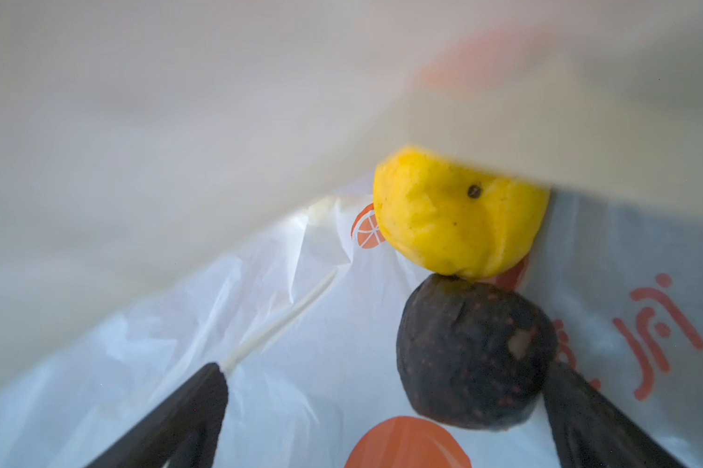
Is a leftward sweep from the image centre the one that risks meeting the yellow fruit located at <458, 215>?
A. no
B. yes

A

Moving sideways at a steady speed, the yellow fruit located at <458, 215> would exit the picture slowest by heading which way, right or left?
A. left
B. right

A

